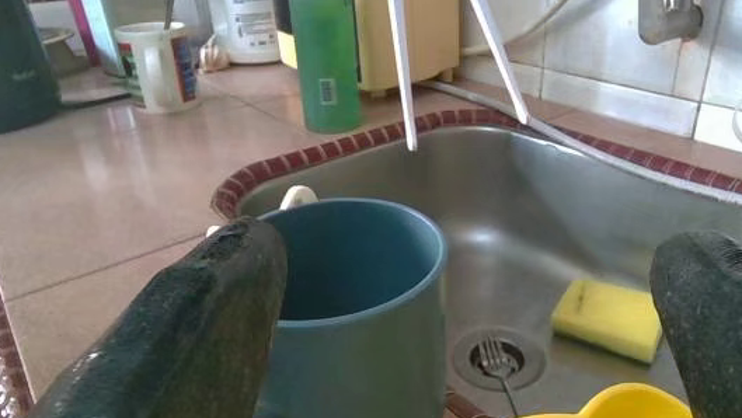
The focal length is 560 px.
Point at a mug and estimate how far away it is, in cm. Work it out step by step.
Pixel: (156, 56)
Edge pixels: (125, 73), (191, 60)
Size in the image = sqrt((191 - 125)**2 + (73 - 60)**2) = 67 px
Actual size ~ 7.3 cm
Distance from the camera = focal length * actual size / size in the image = 560 * 7.3 / 67 = 61.0 cm
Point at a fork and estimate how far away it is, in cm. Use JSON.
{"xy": [495, 363], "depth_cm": 51.7}
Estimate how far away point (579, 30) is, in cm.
61.5
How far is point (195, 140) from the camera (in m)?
0.58
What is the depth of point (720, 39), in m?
0.51
